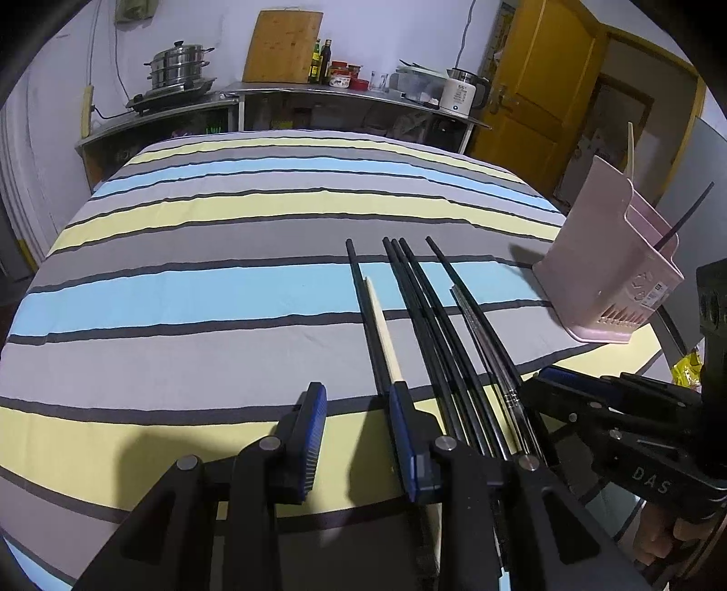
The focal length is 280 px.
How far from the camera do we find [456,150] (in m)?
1.16

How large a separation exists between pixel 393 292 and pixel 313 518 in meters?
0.14

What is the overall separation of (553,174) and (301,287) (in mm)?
2142

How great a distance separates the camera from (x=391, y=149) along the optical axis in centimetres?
38.6

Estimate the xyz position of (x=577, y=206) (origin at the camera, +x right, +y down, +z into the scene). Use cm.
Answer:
(19.6, -10.0, 18.0)

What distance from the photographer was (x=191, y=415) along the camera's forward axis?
0.11 m

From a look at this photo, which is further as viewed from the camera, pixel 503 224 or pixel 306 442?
pixel 503 224

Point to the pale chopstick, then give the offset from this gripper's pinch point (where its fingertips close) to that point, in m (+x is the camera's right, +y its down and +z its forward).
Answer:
[384,332], offset (0.014, -0.026, 0.028)

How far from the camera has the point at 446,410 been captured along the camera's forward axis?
13.4cm

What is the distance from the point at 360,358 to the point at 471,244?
0.17 meters

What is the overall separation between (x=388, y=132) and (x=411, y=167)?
1213mm

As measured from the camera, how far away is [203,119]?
2.476 feet

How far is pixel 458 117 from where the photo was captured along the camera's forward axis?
3.075 feet

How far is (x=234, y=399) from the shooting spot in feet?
0.39

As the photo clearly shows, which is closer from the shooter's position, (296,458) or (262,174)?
(296,458)

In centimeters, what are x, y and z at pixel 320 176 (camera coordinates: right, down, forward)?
(-4.3, -15.4, 27.4)

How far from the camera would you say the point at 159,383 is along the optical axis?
0.369ft

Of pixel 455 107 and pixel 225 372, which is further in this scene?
pixel 455 107
